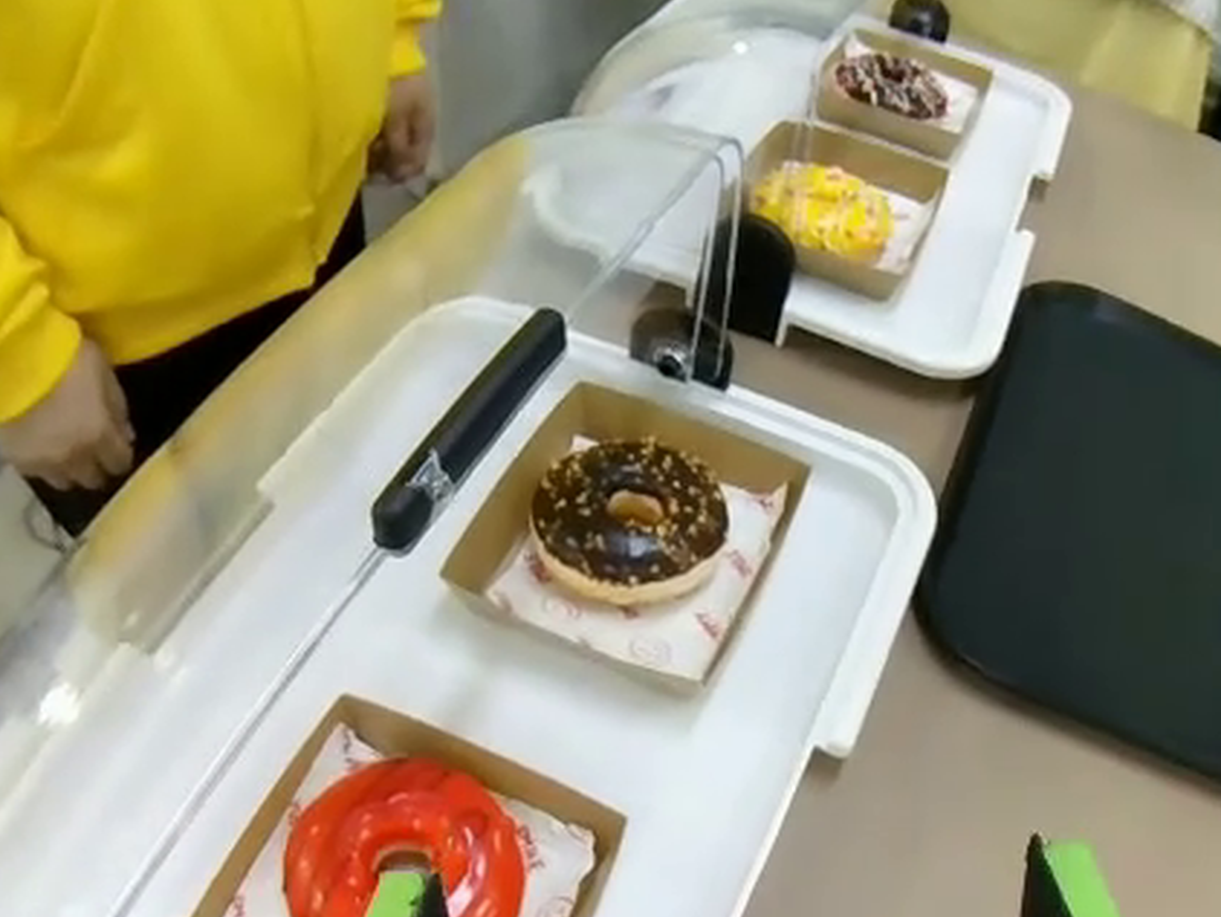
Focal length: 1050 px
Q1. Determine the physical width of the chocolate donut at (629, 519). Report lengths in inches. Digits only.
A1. 3.6

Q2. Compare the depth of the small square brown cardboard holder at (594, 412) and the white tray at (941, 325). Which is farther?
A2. white tray

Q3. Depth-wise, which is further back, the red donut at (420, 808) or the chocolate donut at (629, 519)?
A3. chocolate donut

